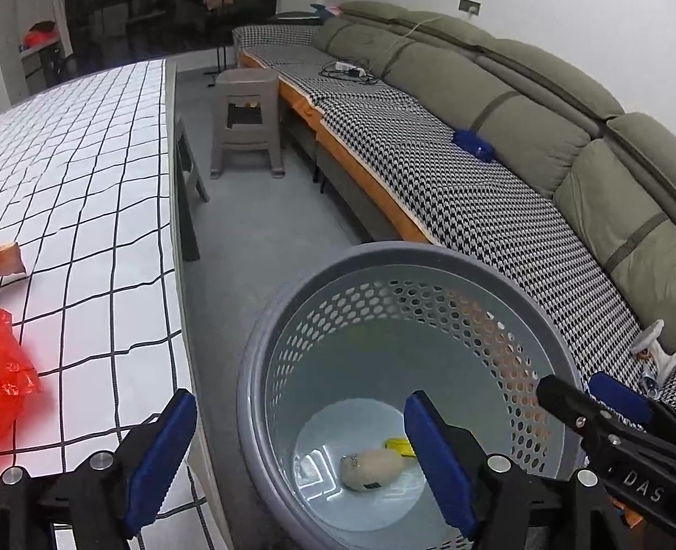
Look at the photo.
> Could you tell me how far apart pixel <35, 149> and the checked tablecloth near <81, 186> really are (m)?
0.23 m
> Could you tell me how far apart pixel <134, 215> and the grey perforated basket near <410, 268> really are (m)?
0.24 m
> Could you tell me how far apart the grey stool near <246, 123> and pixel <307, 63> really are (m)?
0.70 m
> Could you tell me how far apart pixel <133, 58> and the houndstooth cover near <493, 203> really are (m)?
3.63 m
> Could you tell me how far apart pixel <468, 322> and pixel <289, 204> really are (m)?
1.27 m
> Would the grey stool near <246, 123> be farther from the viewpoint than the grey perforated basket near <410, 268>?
yes
